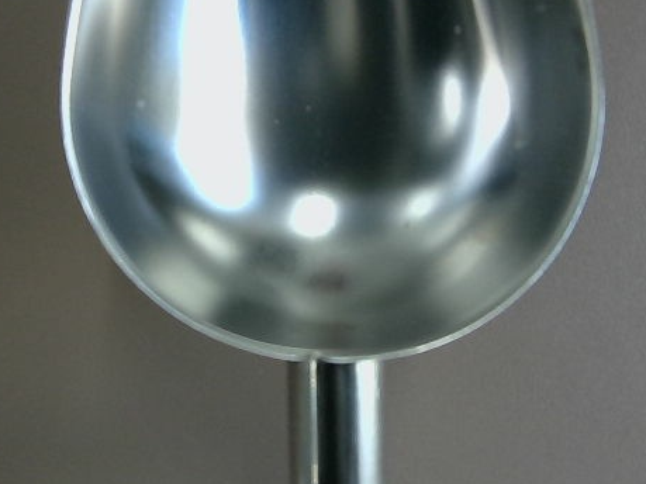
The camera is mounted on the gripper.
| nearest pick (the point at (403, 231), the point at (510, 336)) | The point at (403, 231). |
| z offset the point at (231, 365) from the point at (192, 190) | 0.096 m. |
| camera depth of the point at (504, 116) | 0.118 m. |
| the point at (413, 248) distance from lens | 0.118 m. |
